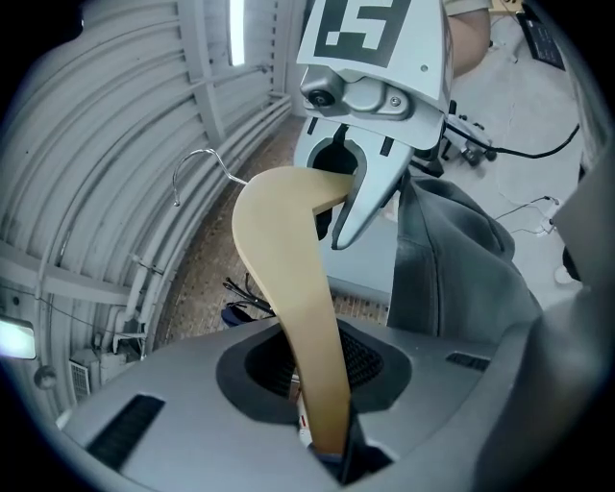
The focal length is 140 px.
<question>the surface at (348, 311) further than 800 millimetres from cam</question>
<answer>Yes</answer>
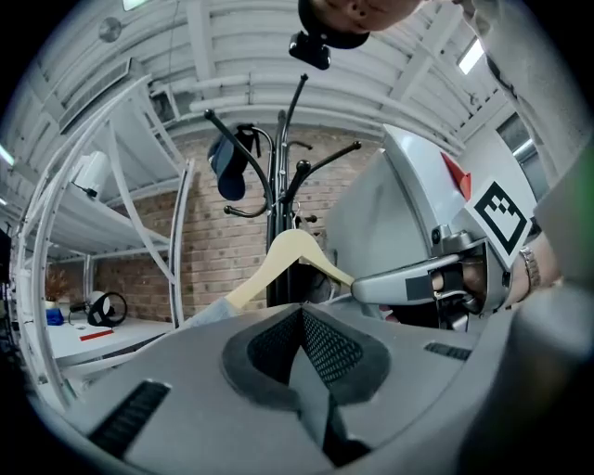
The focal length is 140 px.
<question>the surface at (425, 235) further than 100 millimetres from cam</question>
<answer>Yes</answer>
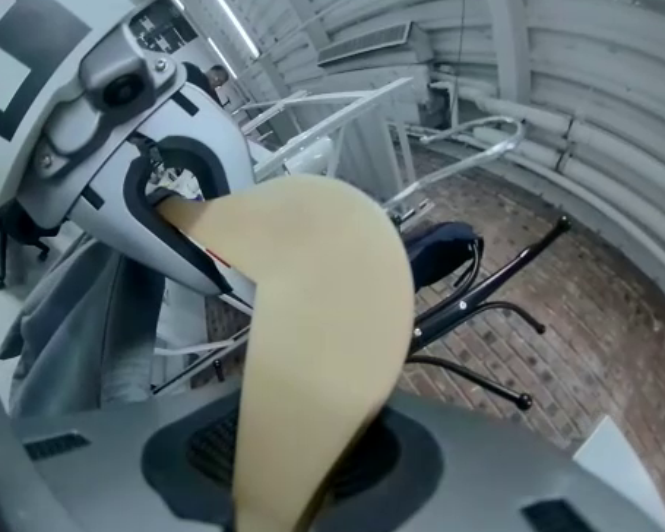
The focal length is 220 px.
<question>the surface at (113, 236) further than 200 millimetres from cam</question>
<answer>No</answer>
